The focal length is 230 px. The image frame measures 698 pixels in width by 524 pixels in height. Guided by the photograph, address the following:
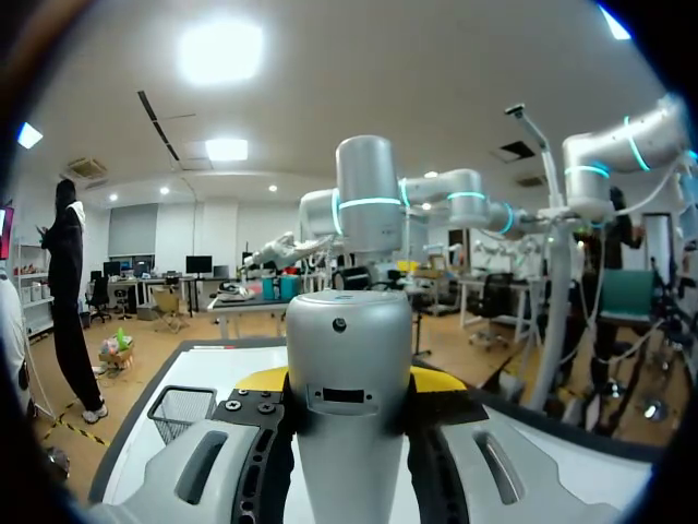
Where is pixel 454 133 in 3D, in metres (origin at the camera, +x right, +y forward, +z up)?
(1.243, 2.328, 1.700)

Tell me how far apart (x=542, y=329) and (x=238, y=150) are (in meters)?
4.982

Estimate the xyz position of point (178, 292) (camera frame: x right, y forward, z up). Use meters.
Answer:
(-3.570, 3.681, -0.445)

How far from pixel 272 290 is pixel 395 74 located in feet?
6.794

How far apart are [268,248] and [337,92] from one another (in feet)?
5.352

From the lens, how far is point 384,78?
4.955 feet

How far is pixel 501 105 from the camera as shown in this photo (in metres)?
1.539

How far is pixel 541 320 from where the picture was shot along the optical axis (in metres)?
2.461

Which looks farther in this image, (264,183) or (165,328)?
(264,183)

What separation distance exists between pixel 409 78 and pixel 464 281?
2829mm

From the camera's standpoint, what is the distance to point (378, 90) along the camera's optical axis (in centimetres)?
169.5

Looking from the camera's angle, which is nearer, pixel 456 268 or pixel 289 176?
pixel 289 176

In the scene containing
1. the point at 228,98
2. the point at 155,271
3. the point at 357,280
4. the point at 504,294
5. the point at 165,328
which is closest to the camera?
the point at 357,280

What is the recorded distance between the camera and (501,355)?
2.032 meters

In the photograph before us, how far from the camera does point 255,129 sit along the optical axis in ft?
7.465

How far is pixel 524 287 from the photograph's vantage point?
2.225 m

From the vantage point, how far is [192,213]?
4.086m
